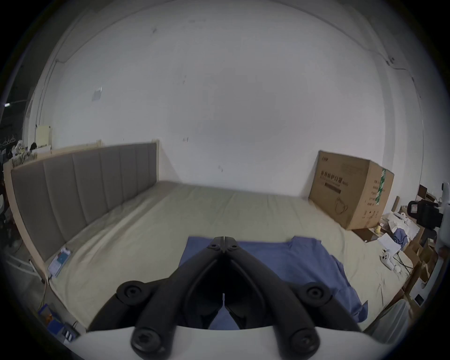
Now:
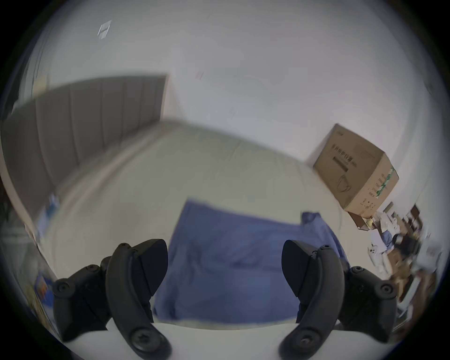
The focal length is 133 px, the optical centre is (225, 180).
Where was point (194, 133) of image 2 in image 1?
[189, 193]
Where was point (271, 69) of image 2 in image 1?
[247, 119]
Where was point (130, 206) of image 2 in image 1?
[137, 266]
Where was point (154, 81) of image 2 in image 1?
[146, 148]
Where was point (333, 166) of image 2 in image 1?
[326, 191]
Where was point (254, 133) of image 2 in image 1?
[244, 182]
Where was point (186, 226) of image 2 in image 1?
hidden
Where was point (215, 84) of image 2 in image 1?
[201, 144]
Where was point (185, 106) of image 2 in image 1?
[178, 168]
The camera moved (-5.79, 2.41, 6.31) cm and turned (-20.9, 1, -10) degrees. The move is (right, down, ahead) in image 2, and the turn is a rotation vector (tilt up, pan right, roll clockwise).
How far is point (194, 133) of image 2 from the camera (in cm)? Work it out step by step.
Same point in image 1: (189, 193)
Lens distortion: small
With the camera's turn undone = (189, 193) rotated by (20.9, -1, 10) degrees = (188, 137)
Disparity in x = 188 − 194 = -6 px, too small to triangulate
Depth by eye ≈ 86.5 cm
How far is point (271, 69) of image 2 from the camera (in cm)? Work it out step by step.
Same point in image 1: (247, 119)
Lens distortion: too large to triangulate
Depth by eye ≈ 72.9 cm
